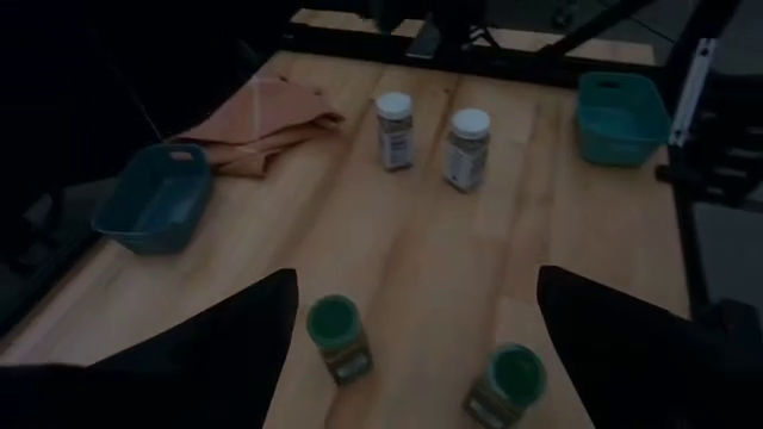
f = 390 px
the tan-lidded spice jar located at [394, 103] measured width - 1.7 inches.
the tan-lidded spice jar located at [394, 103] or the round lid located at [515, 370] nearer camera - The round lid.
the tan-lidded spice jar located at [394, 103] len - 4.2 inches.
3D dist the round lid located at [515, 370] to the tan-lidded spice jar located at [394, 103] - 13.6 inches.
